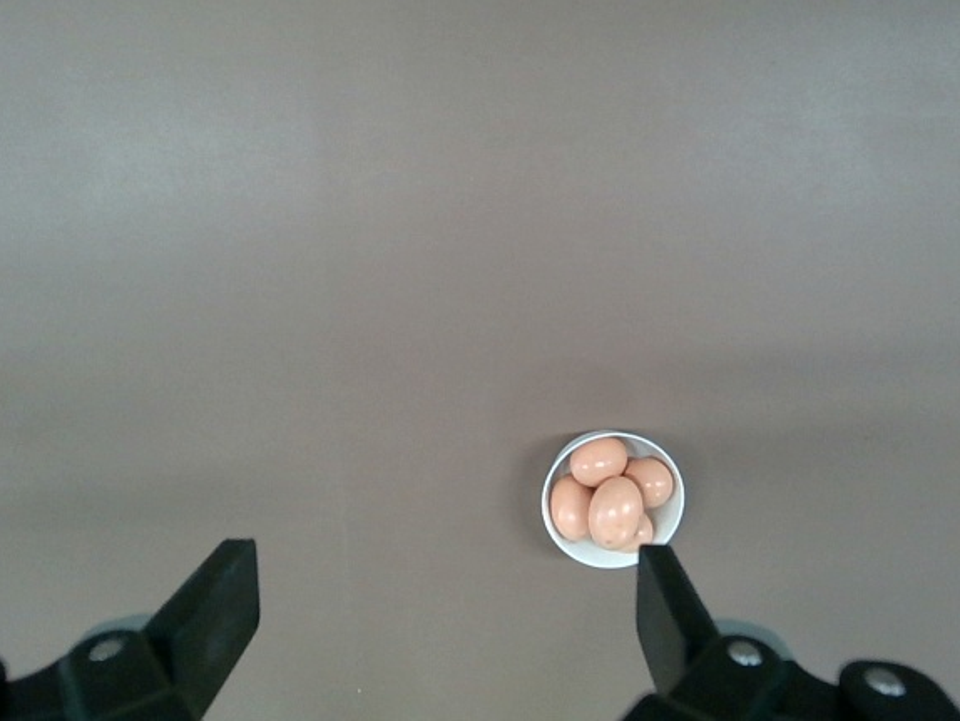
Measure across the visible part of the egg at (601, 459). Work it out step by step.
Physical size ≈ 4.9 cm
Opposite edges: (572, 474), (624, 448)
Size in the image = sqrt((624 - 572)^2 + (474 - 448)^2) = 58 px
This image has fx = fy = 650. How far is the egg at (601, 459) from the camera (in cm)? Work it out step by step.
Depth = focal length * physical size / size in the image = 650 * 4.9 / 58 = 54.9 cm
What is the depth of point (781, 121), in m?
0.531
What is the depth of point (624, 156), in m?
0.534
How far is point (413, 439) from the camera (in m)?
0.570
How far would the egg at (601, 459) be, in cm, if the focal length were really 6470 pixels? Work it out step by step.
Depth = focal length * physical size / size in the image = 6470 * 4.9 / 58 = 546.6 cm
